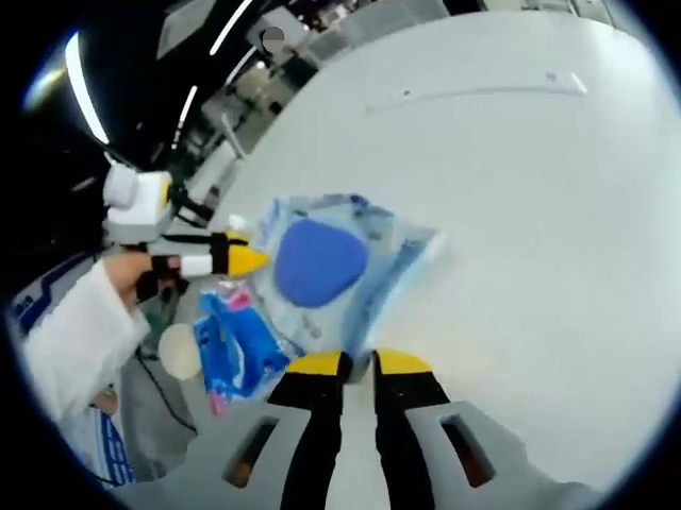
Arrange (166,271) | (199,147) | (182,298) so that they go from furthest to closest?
(199,147)
(182,298)
(166,271)

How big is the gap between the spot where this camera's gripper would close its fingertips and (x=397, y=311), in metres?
0.024

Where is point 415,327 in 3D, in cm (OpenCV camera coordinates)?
(3.7, 4.7, 12.5)

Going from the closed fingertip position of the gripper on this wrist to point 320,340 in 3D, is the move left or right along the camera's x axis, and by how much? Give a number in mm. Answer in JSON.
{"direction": "left", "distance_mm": 34}

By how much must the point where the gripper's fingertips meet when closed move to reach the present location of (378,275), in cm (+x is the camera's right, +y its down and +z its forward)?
(0.4, -3.8, 1.4)

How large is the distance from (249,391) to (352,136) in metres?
0.294

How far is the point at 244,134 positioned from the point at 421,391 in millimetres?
4940

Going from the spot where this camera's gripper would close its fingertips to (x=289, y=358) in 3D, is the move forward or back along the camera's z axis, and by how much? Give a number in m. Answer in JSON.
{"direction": "forward", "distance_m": 0.028}

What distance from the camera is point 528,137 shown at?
0.124m

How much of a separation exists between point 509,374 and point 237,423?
121mm

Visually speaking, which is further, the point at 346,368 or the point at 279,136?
the point at 279,136

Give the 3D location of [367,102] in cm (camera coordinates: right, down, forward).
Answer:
(2.2, -22.3, 29.2)

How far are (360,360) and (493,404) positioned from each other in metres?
0.078

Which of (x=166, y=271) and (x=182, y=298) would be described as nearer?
(x=166, y=271)

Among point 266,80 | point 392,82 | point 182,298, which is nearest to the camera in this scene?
point 392,82

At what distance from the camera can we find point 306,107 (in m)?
0.467

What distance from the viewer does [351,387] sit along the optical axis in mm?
129

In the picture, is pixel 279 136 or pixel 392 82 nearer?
pixel 392 82

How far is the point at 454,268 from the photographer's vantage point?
0.416 ft

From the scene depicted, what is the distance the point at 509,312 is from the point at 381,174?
15.7 centimetres

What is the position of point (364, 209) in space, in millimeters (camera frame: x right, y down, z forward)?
(9, -32, 180)

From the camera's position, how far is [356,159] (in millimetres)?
233

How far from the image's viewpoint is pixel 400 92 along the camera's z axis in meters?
0.255

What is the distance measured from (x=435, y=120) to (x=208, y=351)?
334 mm

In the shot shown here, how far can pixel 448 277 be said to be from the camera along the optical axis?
0.416 ft

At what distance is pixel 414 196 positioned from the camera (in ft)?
0.551

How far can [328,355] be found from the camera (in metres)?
0.098
